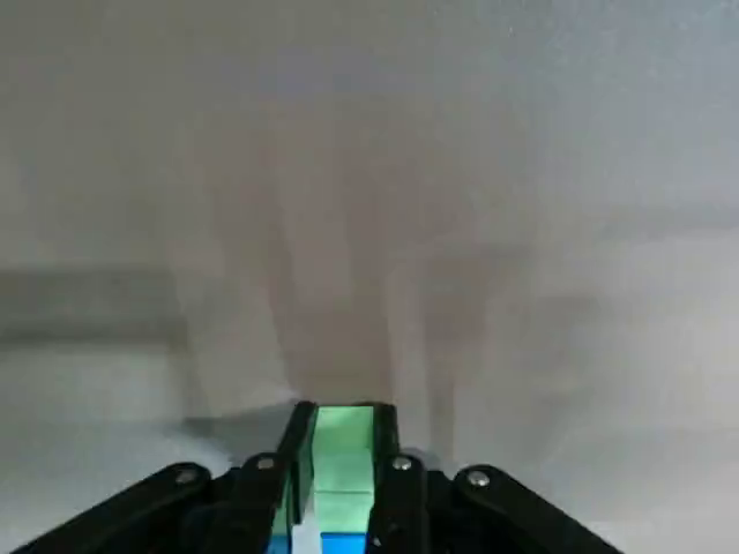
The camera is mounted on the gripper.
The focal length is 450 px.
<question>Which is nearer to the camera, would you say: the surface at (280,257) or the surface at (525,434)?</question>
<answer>The surface at (280,257).</answer>
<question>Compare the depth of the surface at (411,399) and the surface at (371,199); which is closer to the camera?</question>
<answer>The surface at (371,199) is closer.</answer>
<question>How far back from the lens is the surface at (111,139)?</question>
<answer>0.124 m, roughly.</answer>
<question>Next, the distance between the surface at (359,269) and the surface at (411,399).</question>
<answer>About 0.052 m, straight-line.</answer>
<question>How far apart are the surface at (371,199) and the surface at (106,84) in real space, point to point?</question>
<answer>Roughly 0.077 m.</answer>
